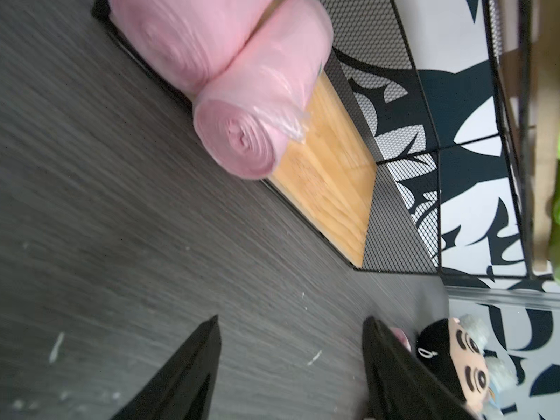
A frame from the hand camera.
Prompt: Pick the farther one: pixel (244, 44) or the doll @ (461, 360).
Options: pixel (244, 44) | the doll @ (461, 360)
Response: the doll @ (461, 360)

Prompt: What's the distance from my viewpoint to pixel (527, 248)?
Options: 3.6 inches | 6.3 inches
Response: 6.3 inches

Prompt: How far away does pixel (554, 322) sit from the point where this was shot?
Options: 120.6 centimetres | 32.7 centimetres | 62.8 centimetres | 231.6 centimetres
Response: 62.8 centimetres

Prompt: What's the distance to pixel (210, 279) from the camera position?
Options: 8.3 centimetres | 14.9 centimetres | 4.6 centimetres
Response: 14.9 centimetres

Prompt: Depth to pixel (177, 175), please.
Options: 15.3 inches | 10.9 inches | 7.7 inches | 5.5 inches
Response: 5.5 inches

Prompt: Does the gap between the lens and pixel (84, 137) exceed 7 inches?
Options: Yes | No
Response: No

